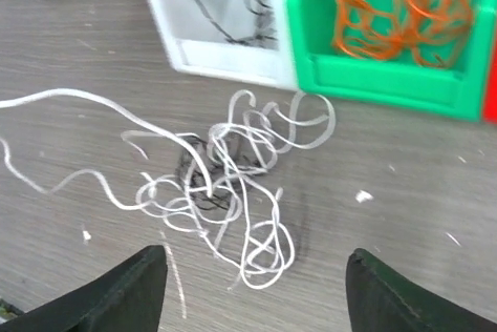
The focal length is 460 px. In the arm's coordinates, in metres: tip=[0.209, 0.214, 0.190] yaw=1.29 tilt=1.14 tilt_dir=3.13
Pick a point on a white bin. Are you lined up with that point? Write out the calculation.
White bin: at (200, 53)
Spot straight below the gripper: (390, 274)
Gap right in the image ≈ -0.124 m
Gap up in the image ≈ 0.170 m
Image right, in the arm's axes = (cos(yaw), sin(yaw)) = (cos(1.29), sin(1.29)) = (0.277, 0.961)
Image up, in the arm's axes = (-sin(yaw), cos(yaw)) = (-0.961, 0.277)
Move = gap right × image right + gap up × image up = -0.124 × (0.277, 0.961) + 0.170 × (-0.961, 0.277) = (-0.198, -0.072) m
Goal = tip + move = (0.209, 0.214) + (-0.198, -0.072) = (0.011, 0.142) m
Length of the move = √((-0.198)² + (-0.072)²) = 0.211 m
Lined up (within 0.02 m)? 0.211 ≥ 0.02, so no
